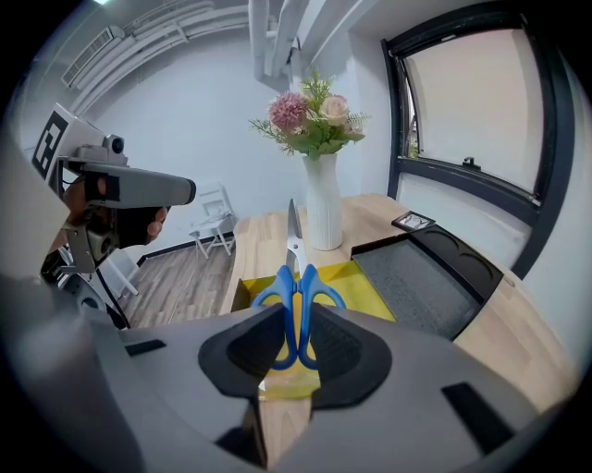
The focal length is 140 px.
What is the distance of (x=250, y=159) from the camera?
1564 mm

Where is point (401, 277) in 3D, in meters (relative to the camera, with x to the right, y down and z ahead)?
(0.171, 0.067, 0.192)

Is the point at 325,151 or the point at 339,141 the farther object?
the point at 325,151

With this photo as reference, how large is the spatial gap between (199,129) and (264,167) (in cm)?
95.8

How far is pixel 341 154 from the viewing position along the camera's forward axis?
3.188 feet

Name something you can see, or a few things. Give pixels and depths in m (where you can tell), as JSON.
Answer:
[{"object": "scissors", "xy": [297, 294]}, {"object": "yellow container", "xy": [360, 283], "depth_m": 0.263}]

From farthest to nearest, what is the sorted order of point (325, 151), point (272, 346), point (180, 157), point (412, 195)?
point (180, 157)
point (412, 195)
point (325, 151)
point (272, 346)

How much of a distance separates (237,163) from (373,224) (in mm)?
1725

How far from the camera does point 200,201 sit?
5.405 ft

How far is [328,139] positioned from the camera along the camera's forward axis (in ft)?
0.696

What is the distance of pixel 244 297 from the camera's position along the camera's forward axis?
0.818ft

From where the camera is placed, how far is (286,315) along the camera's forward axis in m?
0.101

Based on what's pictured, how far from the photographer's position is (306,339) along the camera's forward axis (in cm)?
10.0

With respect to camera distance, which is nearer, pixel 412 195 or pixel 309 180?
pixel 309 180

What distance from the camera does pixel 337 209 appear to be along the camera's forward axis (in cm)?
32.1

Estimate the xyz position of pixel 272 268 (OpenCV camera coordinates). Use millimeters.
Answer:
(-62, 82, 346)

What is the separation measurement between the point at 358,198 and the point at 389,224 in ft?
0.972

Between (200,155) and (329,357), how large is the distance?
2.102 meters
